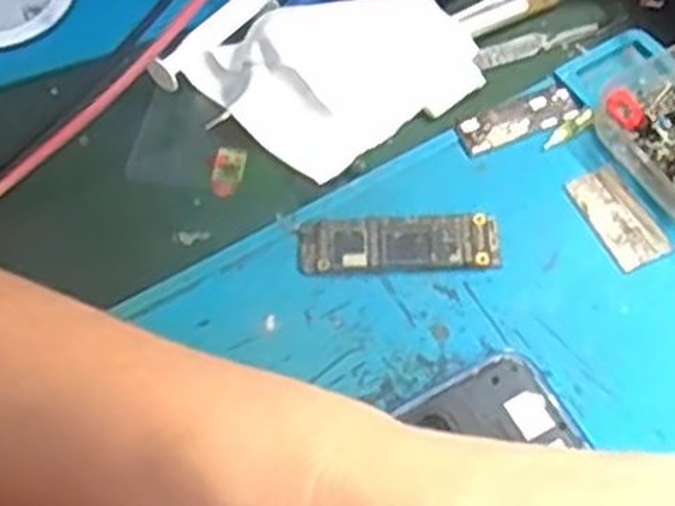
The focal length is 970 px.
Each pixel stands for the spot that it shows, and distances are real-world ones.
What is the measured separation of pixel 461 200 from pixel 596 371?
2.85 inches

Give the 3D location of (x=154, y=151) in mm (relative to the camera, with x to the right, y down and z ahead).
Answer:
(-64, -36, 345)

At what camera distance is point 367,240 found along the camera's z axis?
0.31 meters

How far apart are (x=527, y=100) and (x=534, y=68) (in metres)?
0.02

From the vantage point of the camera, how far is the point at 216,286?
0.31 m

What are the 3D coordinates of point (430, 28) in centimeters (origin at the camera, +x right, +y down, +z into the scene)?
(3.4, -8.2, 35.2)

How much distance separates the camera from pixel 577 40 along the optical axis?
35.9 cm

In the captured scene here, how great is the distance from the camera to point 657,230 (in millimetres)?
310

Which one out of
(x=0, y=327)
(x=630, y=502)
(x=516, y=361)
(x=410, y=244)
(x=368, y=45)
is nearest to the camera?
(x=630, y=502)

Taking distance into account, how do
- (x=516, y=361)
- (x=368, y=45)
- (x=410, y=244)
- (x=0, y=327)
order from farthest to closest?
(x=368, y=45), (x=410, y=244), (x=516, y=361), (x=0, y=327)

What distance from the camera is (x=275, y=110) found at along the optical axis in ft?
1.11

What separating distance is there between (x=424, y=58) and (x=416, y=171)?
46mm

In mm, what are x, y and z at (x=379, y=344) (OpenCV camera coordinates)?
(13, 28, 300)

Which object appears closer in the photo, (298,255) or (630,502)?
(630,502)

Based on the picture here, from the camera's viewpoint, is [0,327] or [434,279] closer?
[0,327]

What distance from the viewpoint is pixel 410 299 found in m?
0.31

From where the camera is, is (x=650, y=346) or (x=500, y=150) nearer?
(x=650, y=346)

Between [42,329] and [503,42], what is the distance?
20.7 centimetres

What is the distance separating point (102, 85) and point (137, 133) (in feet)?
0.08

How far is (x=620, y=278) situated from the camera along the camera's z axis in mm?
305

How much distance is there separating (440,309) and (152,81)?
0.13 metres

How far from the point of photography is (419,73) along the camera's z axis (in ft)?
1.14

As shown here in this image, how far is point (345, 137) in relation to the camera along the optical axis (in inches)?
13.40
